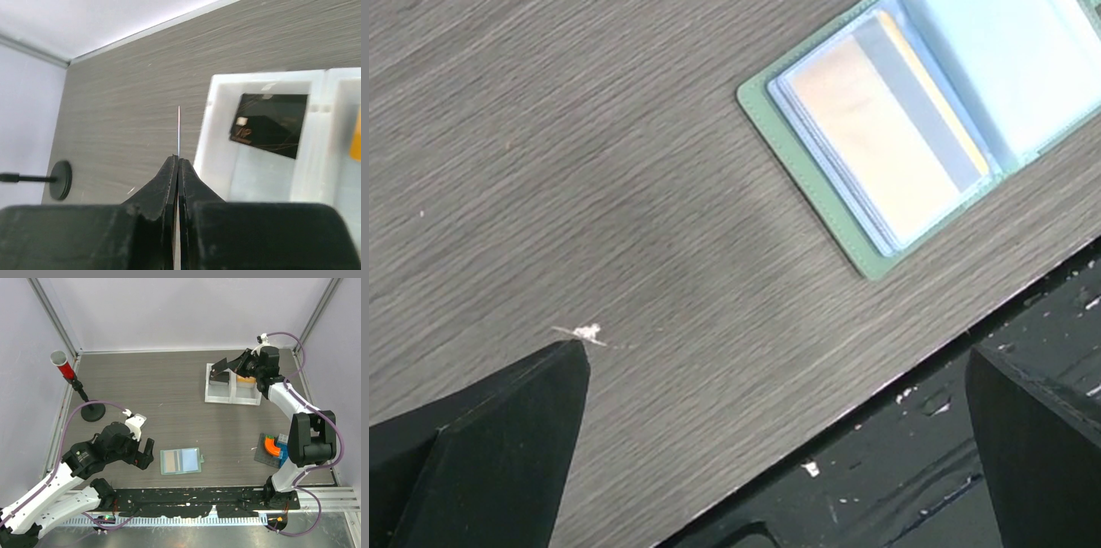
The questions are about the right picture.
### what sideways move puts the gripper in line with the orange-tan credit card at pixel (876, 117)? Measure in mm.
43 millimeters right.

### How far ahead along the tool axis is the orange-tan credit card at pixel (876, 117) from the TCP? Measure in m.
0.152 meters.

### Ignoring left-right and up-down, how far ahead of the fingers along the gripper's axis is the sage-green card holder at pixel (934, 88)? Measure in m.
0.163 meters.

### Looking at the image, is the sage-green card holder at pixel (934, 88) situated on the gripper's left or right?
Right.

